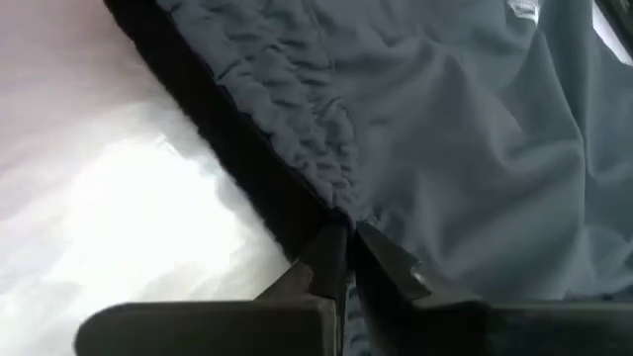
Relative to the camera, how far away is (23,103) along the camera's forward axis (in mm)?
100

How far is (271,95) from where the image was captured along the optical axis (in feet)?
0.443

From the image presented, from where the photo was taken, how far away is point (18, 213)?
3.68 inches

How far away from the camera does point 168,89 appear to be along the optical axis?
0.400 feet

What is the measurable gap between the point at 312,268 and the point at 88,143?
0.089 m

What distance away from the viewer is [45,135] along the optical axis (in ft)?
0.330

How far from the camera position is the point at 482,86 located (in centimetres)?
20.6

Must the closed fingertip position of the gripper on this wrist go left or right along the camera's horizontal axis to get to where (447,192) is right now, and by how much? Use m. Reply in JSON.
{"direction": "right", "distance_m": 0.059}

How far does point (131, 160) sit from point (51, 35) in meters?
0.050

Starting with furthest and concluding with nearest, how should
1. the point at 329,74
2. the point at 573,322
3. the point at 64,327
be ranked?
the point at 329,74 → the point at 64,327 → the point at 573,322

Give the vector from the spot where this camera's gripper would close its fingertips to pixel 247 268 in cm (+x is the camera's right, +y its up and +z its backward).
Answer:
(-3.7, -1.4, -1.1)

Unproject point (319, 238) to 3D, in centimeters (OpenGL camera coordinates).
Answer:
(0.0, -1.6, -9.0)

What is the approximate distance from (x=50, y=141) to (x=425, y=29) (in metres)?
0.197

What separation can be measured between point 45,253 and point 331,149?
10.7 cm

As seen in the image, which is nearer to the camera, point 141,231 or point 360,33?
point 141,231

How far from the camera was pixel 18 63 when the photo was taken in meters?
0.102

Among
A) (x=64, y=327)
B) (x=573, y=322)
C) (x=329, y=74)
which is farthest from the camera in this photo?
(x=329, y=74)

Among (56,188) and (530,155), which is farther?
(530,155)

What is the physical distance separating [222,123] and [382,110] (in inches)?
3.27

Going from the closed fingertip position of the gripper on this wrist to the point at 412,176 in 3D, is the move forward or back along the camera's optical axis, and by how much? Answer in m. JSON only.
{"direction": "forward", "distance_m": 0.056}

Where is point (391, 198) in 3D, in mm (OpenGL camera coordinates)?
(35, -8, -156)

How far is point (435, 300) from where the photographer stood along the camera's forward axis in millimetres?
57

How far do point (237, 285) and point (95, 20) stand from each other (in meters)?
0.110

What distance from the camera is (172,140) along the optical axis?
11.8 cm

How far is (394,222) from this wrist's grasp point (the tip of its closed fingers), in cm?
5.0

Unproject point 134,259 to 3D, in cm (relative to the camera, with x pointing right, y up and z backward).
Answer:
(-6.0, -2.6, -10.4)

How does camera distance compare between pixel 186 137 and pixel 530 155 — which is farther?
pixel 530 155
